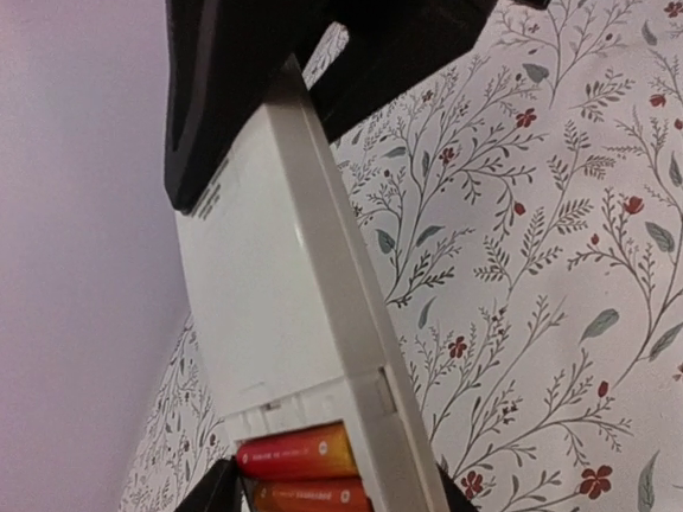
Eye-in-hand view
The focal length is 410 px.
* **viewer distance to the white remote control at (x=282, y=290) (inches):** 2.8
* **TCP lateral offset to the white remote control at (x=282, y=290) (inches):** 0.3 left
